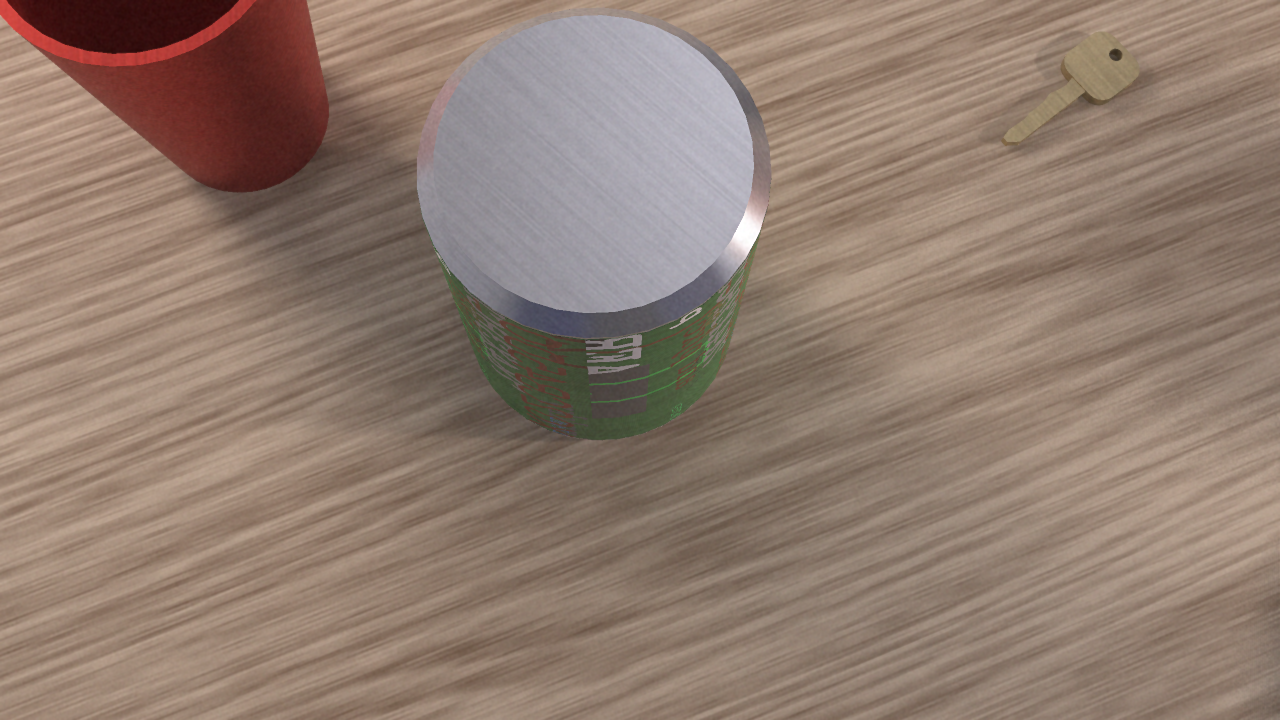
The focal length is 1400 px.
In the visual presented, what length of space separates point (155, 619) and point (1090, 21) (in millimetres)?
317

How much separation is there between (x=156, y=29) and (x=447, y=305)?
11.0 cm

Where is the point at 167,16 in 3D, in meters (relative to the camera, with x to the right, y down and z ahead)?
(-0.131, -0.095, 0.388)

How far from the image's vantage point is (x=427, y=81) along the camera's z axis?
413 mm

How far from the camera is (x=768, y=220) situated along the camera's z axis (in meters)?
0.40

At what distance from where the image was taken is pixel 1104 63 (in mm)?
413

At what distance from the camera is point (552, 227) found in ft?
0.93

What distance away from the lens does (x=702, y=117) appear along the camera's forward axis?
0.29 meters

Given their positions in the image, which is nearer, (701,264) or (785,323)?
(701,264)

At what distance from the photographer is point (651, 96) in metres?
0.29

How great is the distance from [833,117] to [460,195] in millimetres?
161

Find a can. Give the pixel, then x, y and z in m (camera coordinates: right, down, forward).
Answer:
(595, 215), at (-0.009, -0.029, 0.285)

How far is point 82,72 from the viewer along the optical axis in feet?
1.03

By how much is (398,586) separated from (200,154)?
125mm

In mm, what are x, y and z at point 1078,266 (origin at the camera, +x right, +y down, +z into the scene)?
(125, -27, 400)

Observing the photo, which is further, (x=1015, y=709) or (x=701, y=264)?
(x=1015, y=709)

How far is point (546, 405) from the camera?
0.35m
